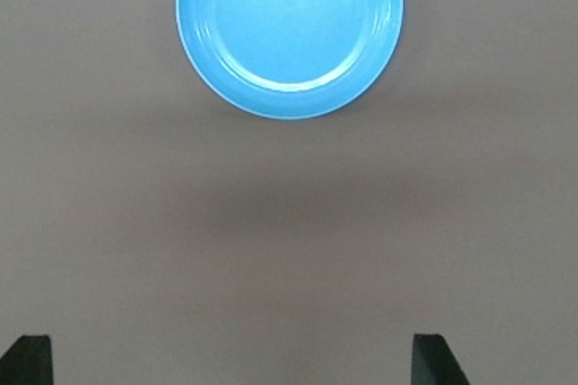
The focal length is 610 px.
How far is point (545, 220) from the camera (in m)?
0.58
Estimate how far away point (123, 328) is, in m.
0.64
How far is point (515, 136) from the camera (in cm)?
56.7
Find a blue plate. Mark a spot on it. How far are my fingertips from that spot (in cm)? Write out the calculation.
Where the fingertips would meet: pixel (234, 348), depth ≈ 16.4 cm
Blue plate: pixel (290, 0), depth ≈ 54.5 cm
Ahead = object depth − fingertip depth = 54.5 − 16.4 = 38.1 cm
Right of the fingertips ≈ 2.6 cm
Down from the fingertips ≈ -16.6 cm
Distance = √(ahead² + right² + down²) = √(38.1² + 2.6² + (-16.6)²) = 41.6 cm
